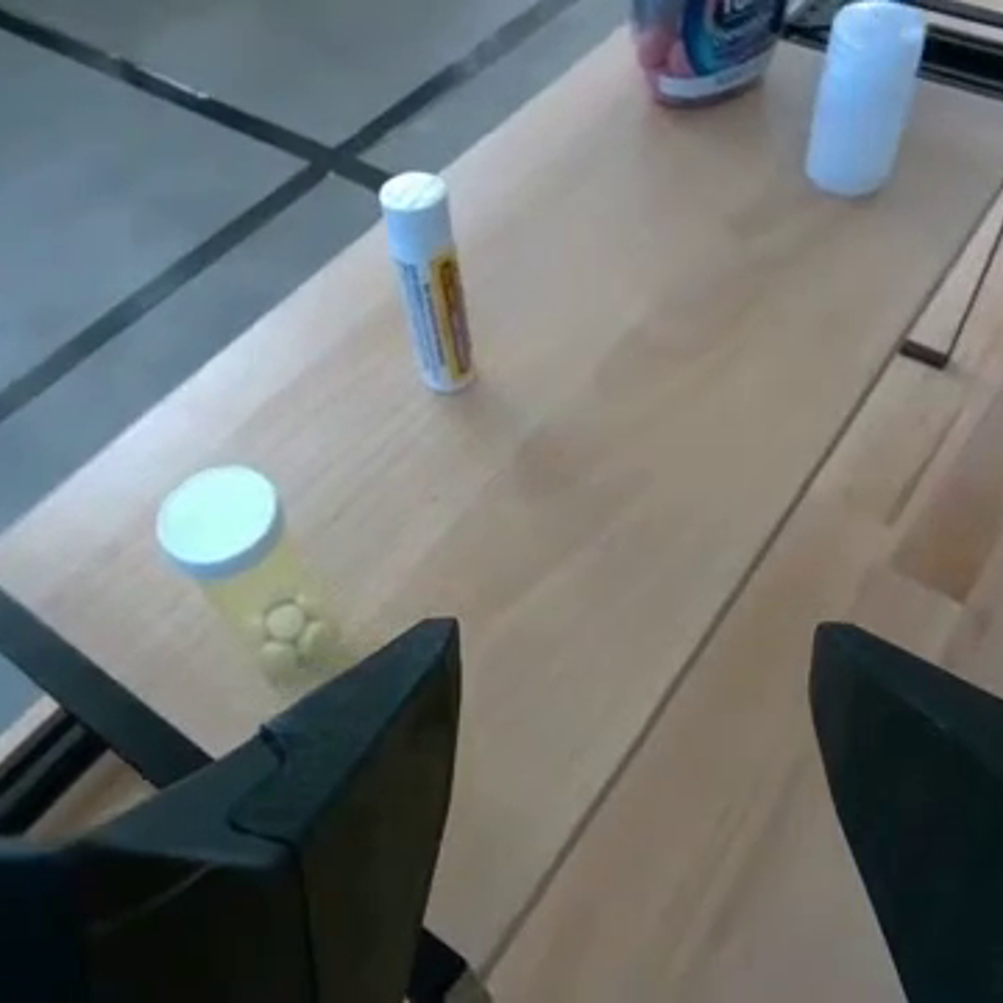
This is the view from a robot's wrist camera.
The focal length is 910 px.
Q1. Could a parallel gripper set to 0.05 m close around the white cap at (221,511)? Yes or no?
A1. Yes

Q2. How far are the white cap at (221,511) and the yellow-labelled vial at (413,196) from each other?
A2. 0.103 m

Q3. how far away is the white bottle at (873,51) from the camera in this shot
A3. 0.302 m

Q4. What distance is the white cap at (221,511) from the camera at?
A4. 0.200 m

